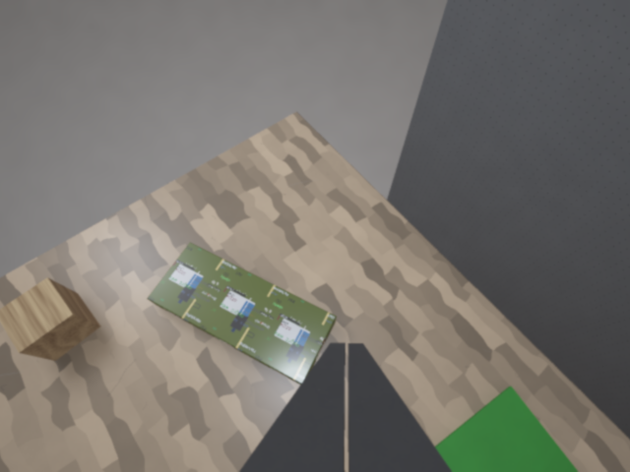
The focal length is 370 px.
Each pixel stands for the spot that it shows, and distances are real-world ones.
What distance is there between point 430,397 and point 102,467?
0.29 m

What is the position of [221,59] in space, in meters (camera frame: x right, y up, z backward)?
(-0.423, 0.816, -1.725)

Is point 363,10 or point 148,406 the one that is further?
point 363,10

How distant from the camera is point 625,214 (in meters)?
0.51

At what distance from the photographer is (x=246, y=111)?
1579mm

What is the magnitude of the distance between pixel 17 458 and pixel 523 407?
45.1cm

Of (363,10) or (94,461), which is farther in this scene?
(363,10)

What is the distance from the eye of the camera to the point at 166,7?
189.8 centimetres

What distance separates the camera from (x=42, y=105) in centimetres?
160.2

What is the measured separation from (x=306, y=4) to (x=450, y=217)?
1599mm

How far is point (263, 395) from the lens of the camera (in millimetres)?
348

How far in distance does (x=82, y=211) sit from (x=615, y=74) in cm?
152.6

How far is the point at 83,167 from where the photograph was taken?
1456 millimetres

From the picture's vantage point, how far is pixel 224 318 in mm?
358

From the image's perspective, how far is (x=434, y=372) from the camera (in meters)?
0.35

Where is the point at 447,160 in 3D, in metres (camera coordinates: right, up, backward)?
(0.282, 0.159, -0.762)
